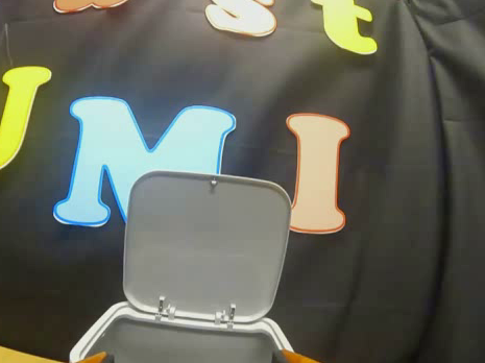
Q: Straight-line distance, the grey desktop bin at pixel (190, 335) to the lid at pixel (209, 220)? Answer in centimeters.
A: ~16.1 cm
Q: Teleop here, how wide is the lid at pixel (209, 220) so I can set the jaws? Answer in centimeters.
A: ~18.7 cm
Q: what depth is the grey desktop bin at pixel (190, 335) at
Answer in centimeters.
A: ~38.2 cm
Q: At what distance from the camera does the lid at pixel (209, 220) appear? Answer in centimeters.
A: ~37.3 cm
